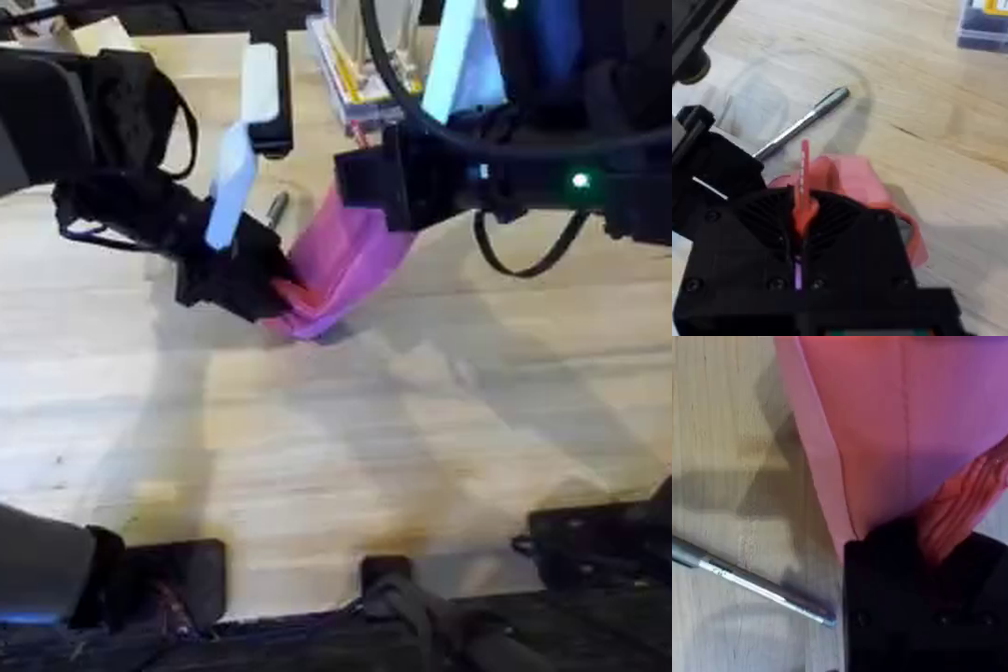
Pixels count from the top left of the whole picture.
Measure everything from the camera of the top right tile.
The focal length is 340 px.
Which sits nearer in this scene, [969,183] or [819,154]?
[969,183]

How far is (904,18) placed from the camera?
1.313 feet

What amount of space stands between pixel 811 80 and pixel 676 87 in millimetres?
190

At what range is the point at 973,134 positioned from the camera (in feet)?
1.20

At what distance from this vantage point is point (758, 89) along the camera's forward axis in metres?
0.41

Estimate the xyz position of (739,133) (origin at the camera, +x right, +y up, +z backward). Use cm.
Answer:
(-12.4, 4.3, -40.8)

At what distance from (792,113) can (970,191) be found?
0.21 metres

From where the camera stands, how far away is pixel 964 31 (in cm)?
35.6

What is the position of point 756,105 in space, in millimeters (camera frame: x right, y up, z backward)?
(-103, 78, -412)

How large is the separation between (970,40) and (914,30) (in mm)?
61

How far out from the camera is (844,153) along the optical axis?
0.38m

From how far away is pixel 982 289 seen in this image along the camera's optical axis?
33.7 centimetres

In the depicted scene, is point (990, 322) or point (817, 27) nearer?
point (990, 322)

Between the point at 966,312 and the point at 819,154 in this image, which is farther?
the point at 819,154

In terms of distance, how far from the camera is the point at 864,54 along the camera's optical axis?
1.313 ft

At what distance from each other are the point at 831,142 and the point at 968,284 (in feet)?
0.64

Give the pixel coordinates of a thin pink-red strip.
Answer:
(802,182)

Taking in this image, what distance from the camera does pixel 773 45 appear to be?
42.3cm
